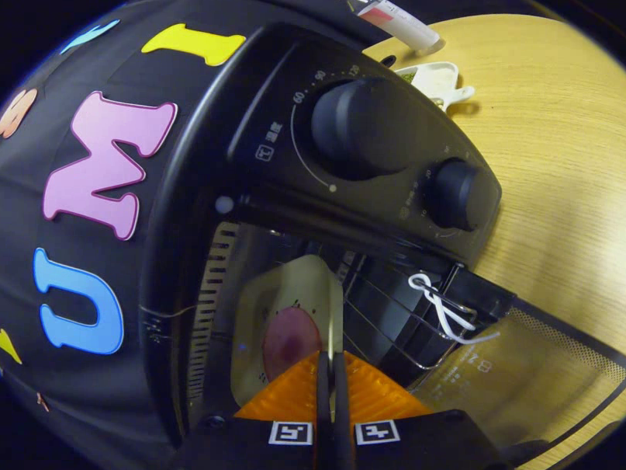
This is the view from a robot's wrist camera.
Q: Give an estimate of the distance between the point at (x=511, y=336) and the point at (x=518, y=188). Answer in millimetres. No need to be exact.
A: 129 mm
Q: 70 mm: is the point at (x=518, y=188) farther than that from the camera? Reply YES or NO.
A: YES
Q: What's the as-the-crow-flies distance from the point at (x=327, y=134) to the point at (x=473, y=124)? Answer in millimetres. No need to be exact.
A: 215 mm
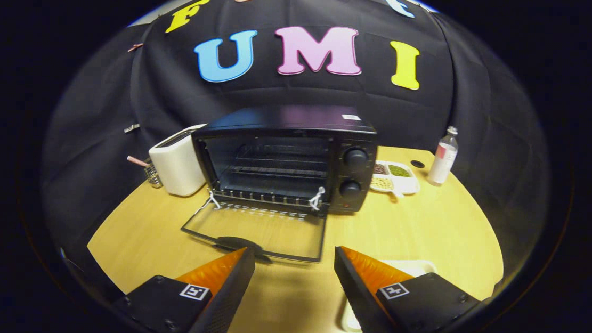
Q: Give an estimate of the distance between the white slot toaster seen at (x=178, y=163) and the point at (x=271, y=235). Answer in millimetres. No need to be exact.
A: 289 mm
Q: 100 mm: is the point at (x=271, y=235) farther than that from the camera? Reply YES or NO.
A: YES
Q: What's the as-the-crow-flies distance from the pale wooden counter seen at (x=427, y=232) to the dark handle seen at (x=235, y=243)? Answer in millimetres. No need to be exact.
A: 365 mm
